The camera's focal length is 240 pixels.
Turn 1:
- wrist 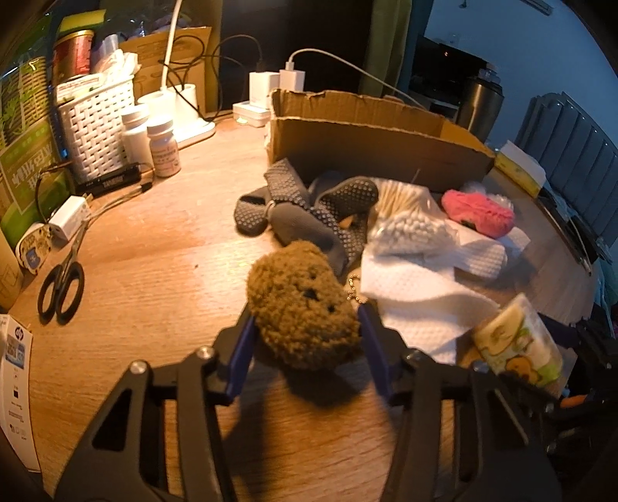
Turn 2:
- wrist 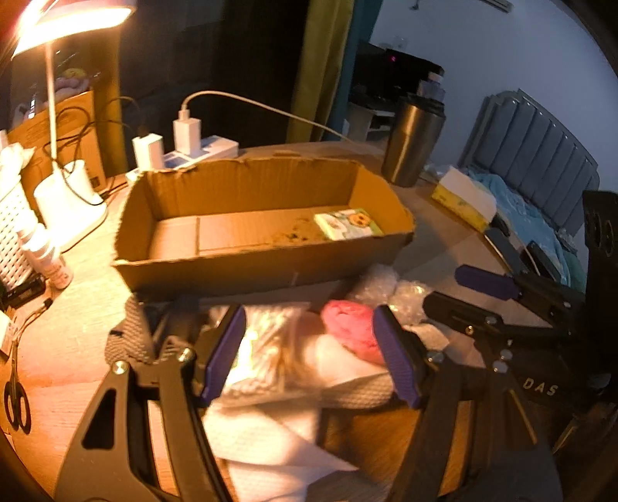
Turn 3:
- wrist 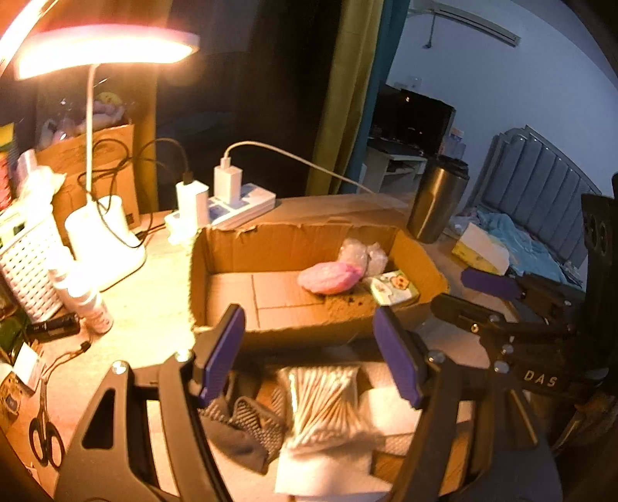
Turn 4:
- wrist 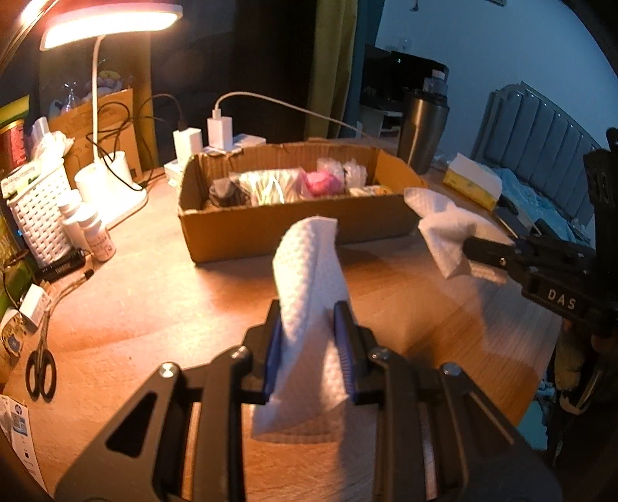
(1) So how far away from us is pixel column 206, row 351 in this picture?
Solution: Approx. 6 inches.
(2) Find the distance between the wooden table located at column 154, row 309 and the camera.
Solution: Approx. 7 inches.
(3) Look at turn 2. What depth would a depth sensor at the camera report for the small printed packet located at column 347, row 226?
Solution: Approx. 10 inches.
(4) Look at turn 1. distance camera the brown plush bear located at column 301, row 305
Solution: Approx. 4 inches.
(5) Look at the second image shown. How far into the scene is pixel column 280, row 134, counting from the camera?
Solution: Approx. 37 inches.
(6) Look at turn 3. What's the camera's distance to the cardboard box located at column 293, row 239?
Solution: Approx. 11 inches.
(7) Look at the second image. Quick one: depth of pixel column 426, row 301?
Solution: Approx. 5 inches.
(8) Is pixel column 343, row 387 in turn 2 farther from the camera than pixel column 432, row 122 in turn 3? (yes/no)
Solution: No.
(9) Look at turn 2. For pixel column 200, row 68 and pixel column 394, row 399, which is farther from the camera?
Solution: Pixel column 200, row 68.
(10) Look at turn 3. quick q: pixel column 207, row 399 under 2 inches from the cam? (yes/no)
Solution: No.
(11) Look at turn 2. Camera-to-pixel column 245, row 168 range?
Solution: Approx. 9 inches.
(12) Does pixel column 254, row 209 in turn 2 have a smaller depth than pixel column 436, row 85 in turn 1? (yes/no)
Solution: Yes.
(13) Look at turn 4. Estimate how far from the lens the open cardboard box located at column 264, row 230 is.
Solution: Approx. 8 inches.
